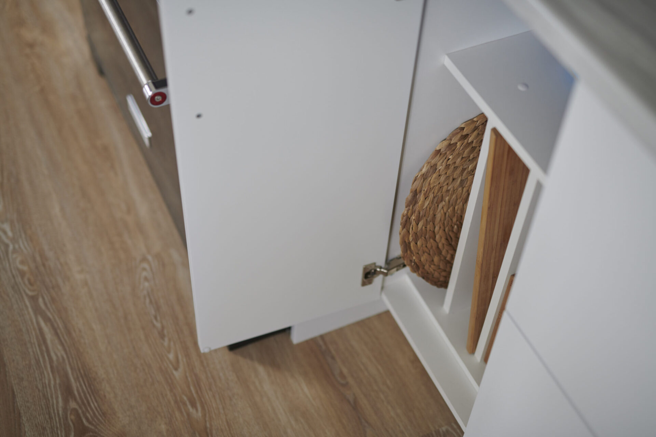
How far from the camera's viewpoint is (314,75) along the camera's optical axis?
65cm

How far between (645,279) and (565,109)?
0.34m

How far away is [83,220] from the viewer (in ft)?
4.05

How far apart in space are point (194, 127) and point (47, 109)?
0.99 metres

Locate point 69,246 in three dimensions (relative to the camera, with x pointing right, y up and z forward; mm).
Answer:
(-523, -56, 1186)

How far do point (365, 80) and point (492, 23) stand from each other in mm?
177

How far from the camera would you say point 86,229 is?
4.00 ft

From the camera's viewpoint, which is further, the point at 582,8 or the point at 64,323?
the point at 64,323

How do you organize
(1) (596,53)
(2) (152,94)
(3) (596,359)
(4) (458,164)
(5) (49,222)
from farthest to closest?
(5) (49,222), (4) (458,164), (2) (152,94), (3) (596,359), (1) (596,53)

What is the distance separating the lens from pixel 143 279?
45.2 inches

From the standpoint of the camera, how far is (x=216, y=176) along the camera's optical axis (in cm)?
69

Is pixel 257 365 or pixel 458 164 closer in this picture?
pixel 458 164

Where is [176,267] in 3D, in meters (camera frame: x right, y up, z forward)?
(-0.30, -0.10, 1.17)

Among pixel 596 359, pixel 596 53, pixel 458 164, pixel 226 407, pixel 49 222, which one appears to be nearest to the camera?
pixel 596 53

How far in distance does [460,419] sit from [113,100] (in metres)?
1.14

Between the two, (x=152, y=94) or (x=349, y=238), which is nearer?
(x=152, y=94)

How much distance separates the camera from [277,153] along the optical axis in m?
0.70

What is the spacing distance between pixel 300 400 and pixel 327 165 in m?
0.45

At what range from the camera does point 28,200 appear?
49.4 inches

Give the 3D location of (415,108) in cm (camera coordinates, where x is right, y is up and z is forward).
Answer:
(11, 14, 75)

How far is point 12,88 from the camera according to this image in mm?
1472

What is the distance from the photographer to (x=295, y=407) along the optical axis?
3.23 ft

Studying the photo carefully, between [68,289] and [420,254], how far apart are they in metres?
0.68
